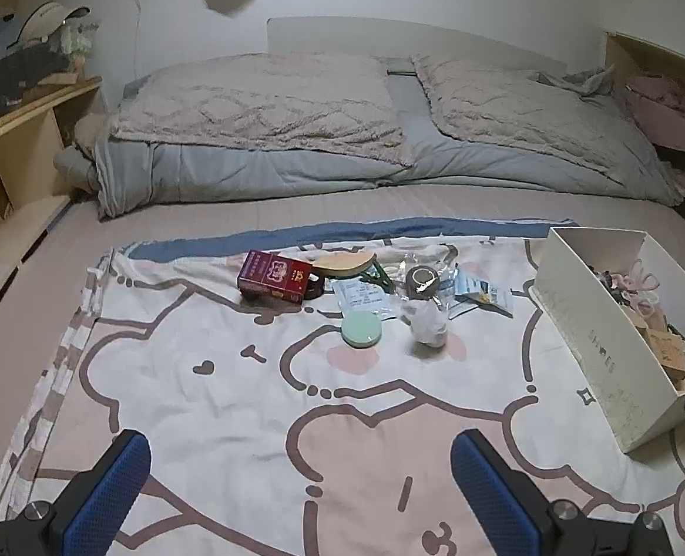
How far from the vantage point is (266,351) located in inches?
16.14

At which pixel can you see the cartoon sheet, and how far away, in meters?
[241, 457], 0.297 meters

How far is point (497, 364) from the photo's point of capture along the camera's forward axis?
39.9cm

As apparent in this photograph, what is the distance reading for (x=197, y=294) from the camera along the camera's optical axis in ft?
1.543

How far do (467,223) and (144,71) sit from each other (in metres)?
1.045

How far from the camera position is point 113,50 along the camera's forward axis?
0.814 m

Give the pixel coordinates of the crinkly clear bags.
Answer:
(427, 323)

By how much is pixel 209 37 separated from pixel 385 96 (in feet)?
1.891

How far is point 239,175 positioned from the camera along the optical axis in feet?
2.379

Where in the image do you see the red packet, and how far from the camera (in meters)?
(275, 275), 0.457 meters

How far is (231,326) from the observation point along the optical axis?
0.438m

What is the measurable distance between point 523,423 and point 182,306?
44.9 cm

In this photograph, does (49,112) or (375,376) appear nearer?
(375,376)

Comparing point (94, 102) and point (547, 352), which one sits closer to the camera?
point (547, 352)

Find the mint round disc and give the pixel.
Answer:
[361, 329]

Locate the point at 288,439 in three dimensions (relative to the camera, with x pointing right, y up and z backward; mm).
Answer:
(-50, -154, -319)

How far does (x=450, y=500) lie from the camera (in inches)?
10.55

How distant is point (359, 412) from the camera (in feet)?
1.133

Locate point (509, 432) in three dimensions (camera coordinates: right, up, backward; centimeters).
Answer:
(18.1, -15.3, -32.6)

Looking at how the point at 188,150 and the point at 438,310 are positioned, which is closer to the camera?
the point at 438,310

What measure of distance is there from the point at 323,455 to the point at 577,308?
375 millimetres
